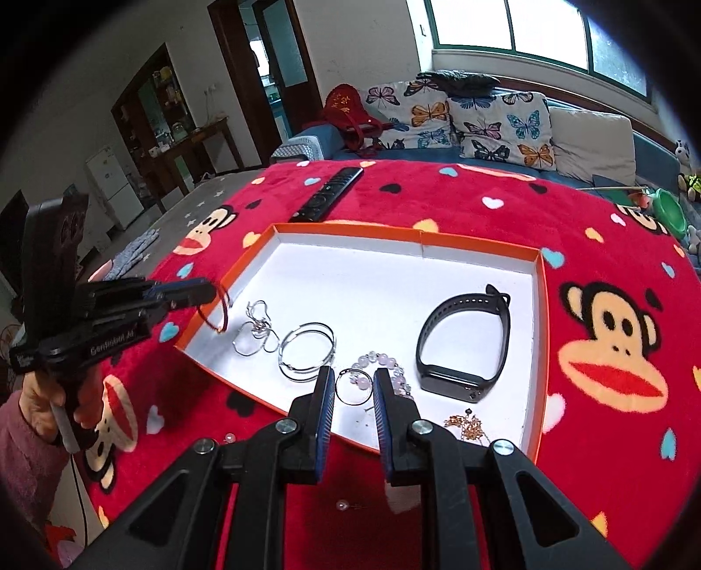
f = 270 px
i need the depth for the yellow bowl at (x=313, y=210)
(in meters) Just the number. not in view
Give the pixel coordinates of the tray. (x=394, y=233)
